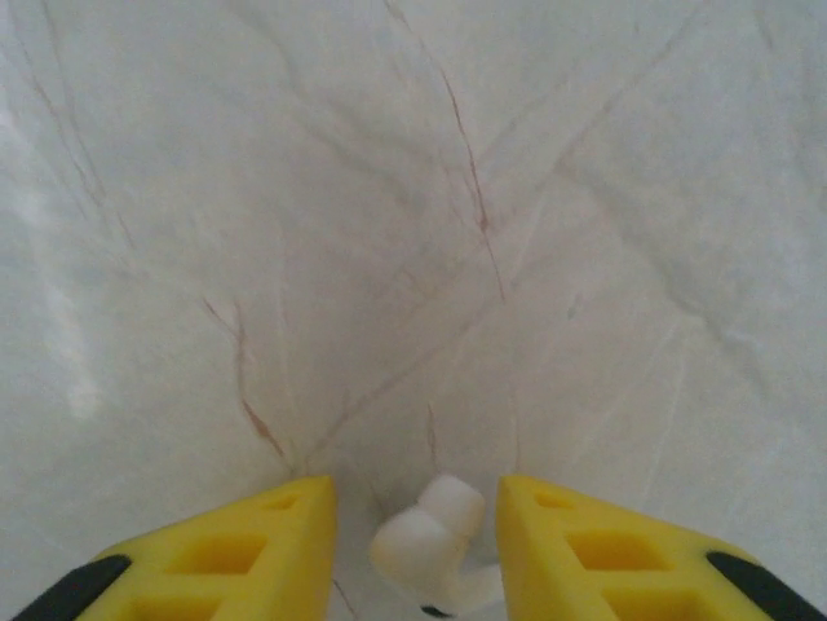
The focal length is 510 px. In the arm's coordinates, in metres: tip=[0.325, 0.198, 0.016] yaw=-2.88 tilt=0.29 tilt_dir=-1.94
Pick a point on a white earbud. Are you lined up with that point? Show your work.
White earbud: pixel (420, 546)
Where the gripper would land: (415, 504)
Offset right in the image ≈ 0.000 m
Offset up in the image ≈ -0.006 m
Image right, in the arm's axes = (cos(yaw), sin(yaw)) = (cos(-2.88), sin(-2.88)) = (-0.966, -0.259)
Image up, in the arm's axes = (-sin(yaw), cos(yaw)) = (0.259, -0.966)
Move = offset right × image right + offset up × image up = 0.000 × (-0.966, -0.259) + (-0.006) × (0.259, -0.966) = (-0.002, 0.006) m
Target = tip + move = (0.325, 0.198) + (-0.002, 0.006) = (0.323, 0.204) m
Length of the move = √((-0.002)² + 0.006²) = 0.006 m
Lined up (within 0.02 m)? 0.006 < 0.02, so yes
